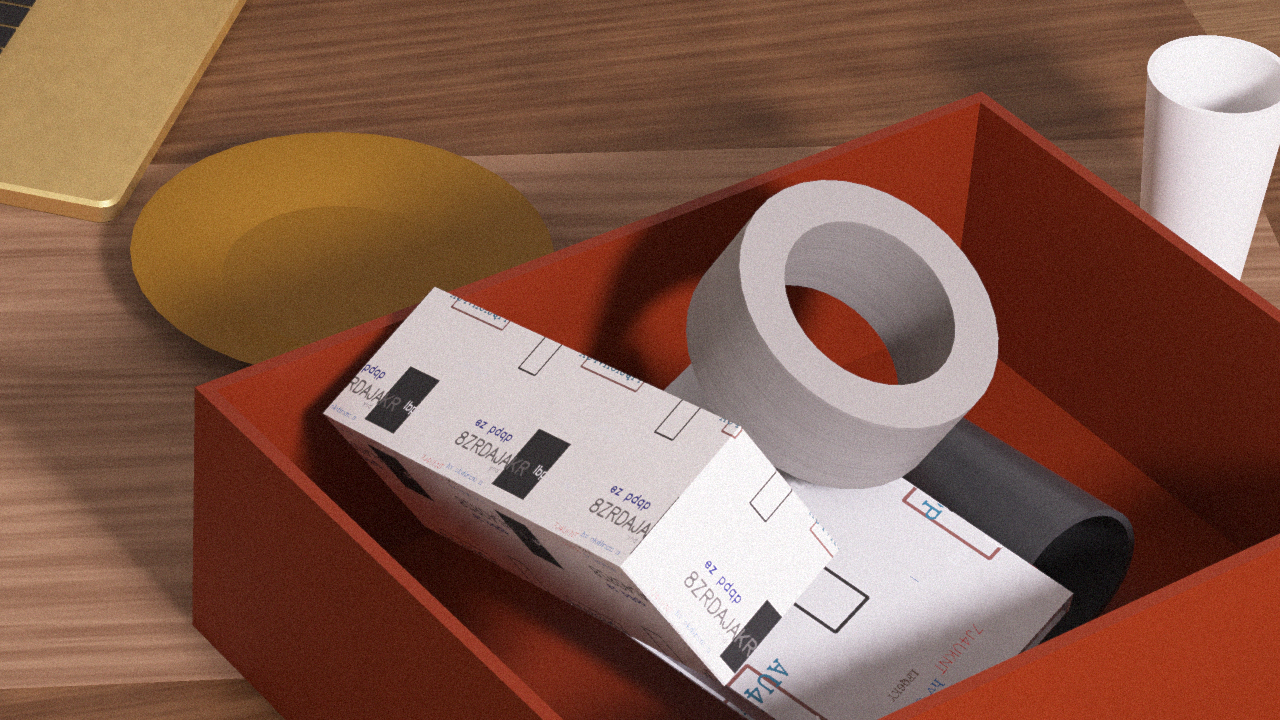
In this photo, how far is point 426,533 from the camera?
6.152ft

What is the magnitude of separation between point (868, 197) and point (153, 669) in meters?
0.34

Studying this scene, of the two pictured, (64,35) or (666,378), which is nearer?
(666,378)

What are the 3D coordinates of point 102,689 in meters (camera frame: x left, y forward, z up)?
(0.212, 1.791, -0.130)

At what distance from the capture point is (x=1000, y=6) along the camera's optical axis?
224.3 centimetres

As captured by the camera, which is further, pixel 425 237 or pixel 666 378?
pixel 425 237

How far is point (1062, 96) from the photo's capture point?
7.156 ft

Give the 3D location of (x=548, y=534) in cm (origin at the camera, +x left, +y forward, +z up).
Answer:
(3.3, 165.7, -6.4)

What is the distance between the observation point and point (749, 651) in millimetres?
1658

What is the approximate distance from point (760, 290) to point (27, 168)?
0.44 m

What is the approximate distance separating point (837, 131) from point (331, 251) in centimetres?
26.4

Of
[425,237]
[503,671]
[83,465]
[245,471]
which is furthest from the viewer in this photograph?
[425,237]

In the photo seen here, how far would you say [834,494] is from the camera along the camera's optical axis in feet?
5.92

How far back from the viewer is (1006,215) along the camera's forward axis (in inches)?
77.26

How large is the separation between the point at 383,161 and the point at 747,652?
0.49 meters

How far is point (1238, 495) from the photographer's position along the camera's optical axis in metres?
1.89

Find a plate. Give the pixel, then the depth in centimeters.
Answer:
(322, 237), 203.9 centimeters

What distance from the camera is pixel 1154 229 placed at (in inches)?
74.13
